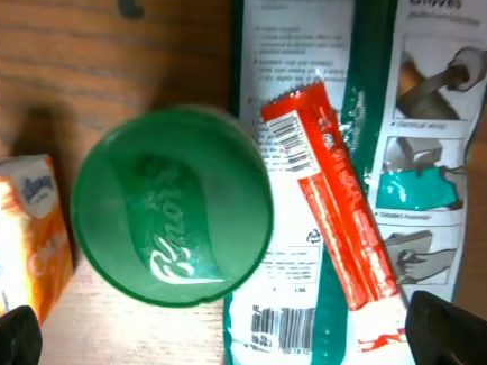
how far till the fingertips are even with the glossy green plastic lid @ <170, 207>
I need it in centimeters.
3.0 cm.
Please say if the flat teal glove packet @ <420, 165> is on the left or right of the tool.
The answer is right.
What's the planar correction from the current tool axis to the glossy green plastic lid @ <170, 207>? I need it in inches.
It's 0.5 in left and 0.8 in up.
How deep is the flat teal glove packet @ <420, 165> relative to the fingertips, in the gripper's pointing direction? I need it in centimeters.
10.2 cm forward.
